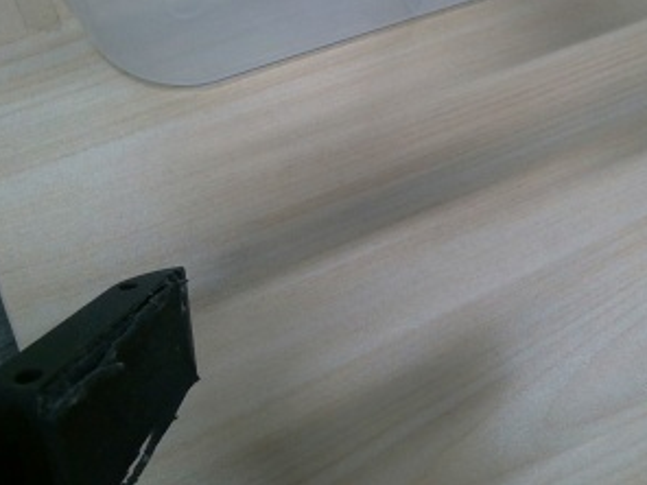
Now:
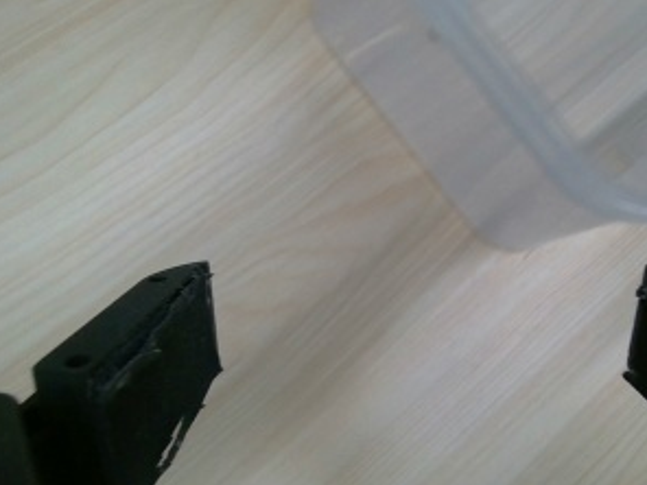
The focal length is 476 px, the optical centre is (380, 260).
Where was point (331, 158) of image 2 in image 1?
out of view
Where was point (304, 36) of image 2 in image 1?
out of view
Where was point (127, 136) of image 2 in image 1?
out of view
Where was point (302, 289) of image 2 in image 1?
out of view
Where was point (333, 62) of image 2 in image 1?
out of view
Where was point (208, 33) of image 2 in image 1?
out of view
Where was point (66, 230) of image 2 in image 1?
out of view
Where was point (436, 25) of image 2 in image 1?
out of view
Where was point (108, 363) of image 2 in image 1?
on the gripper
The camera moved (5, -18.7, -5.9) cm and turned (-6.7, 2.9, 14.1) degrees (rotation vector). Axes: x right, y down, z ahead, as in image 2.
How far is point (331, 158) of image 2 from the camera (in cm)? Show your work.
In image 1: out of view, so can't triangulate
Estimated depth ~ 23.1 cm
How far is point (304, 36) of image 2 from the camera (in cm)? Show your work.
In image 1: out of view, so can't triangulate
Estimated depth ~ 23.9 cm
